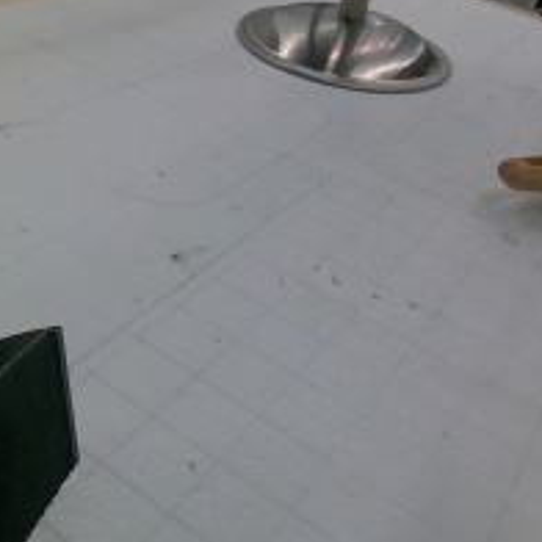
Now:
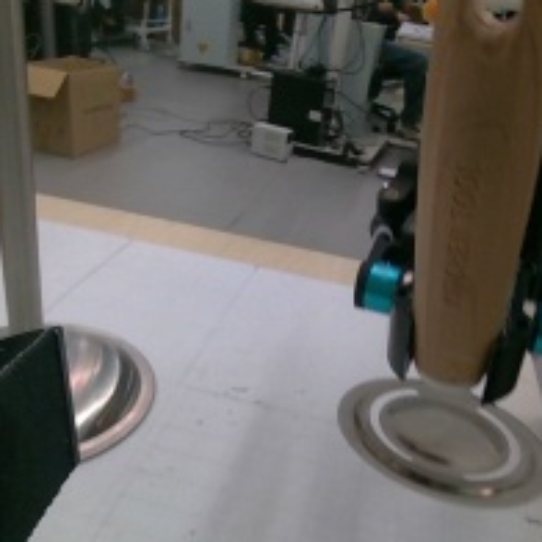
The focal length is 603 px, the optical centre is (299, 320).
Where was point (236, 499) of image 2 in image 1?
[526, 146]
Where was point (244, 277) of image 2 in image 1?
[531, 25]
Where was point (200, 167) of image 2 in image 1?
hidden
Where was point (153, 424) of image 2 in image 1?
[451, 88]
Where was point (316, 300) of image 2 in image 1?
out of view
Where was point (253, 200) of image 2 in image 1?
hidden
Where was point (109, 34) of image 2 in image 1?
out of view
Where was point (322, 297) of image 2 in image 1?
out of view
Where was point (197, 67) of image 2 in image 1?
out of view
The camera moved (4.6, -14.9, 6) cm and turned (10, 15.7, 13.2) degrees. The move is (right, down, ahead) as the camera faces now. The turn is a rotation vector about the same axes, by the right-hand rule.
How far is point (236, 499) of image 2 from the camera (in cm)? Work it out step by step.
In image 1: (526, 146)
Lens distortion: small
Without the rotation = (526, 146) rotated by (-10, -15.7, -13.2) degrees = (318, 237)
Shift in y = 237 - 499 = -262 px
Pixels from centre = 237 - 320 = -83 px
Depth = (focal length * move down - pixels from centre * move ahead) / shift = (603 * (-14.9) - (-83) * 6) / (-262) = (-8984.7 - (-498)) / (-262) = -8486.7 / (-262) = 32.4 cm
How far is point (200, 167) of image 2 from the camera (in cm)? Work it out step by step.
In image 1: hidden, so can't triangulate
Estimated depth ~ 274.0 cm
